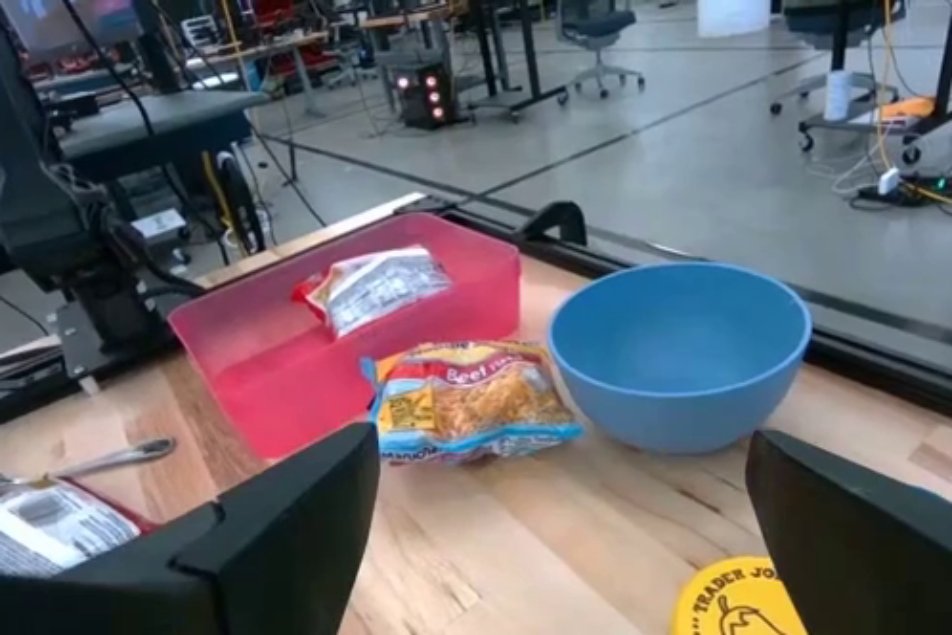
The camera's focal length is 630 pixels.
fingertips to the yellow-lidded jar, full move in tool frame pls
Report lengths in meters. The move that takes the tool tip to the yellow-lidded jar, in its own frame, is 0.055 m to the right, 0.070 m down and 0.032 m forward.
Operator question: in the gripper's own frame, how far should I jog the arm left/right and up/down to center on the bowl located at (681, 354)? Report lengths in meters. The sideways and vertical offset from the gripper's axis to the bowl located at (681, 354) is 0.108 m to the right and 0.101 m down.
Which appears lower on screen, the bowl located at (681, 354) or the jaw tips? The jaw tips are lower in the image.
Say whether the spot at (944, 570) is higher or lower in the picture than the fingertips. In the picture, the spot at (944, 570) appears lower than the fingertips.
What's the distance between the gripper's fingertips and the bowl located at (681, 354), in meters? From the end effector fingertips to the bowl it is 0.342 m.
